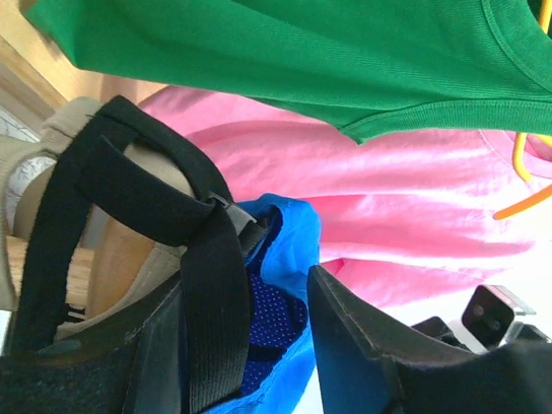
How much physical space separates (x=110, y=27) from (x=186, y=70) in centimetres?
9.4

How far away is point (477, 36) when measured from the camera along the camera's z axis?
27.8 cm

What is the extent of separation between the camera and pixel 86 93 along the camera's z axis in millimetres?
411

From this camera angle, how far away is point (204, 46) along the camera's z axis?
341mm

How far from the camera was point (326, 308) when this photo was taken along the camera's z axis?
0.11 metres

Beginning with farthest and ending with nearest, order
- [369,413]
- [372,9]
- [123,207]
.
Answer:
[372,9] → [123,207] → [369,413]

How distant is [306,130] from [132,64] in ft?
0.61

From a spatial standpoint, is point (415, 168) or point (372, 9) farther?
point (415, 168)

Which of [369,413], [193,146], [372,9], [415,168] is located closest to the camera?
[369,413]

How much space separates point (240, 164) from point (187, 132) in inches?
2.82

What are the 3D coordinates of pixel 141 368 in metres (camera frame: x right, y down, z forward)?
(-0.026, 0.032, 0.074)

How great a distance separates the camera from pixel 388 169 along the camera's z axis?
420 mm

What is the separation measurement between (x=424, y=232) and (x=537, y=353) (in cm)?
42.7

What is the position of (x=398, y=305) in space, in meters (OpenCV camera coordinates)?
(0.135, 0.109, 0.433)

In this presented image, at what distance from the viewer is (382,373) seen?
0.06m

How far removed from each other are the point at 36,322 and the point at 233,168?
343 mm

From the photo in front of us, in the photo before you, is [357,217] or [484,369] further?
[357,217]

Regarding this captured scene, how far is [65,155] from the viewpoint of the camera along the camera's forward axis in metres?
0.13

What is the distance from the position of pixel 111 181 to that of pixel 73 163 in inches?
0.54

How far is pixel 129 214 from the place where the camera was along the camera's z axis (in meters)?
0.13

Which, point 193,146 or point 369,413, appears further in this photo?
point 193,146

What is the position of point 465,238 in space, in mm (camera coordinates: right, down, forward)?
(205, 35, 430)

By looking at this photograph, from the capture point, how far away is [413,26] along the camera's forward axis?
291 millimetres
